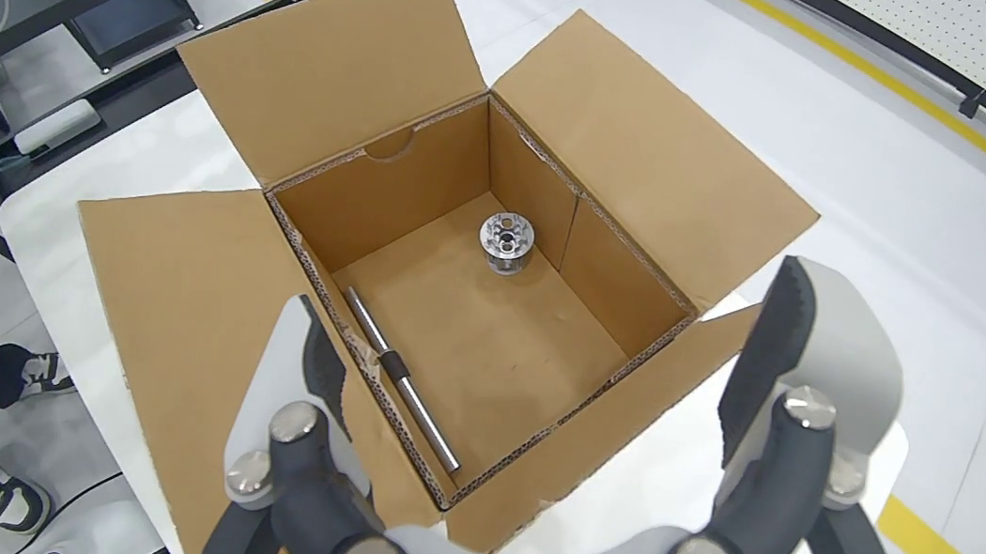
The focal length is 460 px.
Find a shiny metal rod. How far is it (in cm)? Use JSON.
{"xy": [394, 366], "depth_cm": 45.3}
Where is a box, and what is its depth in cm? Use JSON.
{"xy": [365, 121], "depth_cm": 41.1}
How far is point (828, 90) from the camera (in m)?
1.751
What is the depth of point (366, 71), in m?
0.402
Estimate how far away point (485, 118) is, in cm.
47.6
